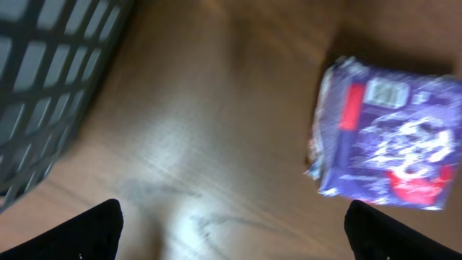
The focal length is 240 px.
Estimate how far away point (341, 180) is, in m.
0.21
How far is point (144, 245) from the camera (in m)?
0.28
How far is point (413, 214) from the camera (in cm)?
28.5
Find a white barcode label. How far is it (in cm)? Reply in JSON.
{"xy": [387, 93], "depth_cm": 19.6}
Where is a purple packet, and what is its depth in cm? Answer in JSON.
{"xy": [384, 145], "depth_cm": 20.2}
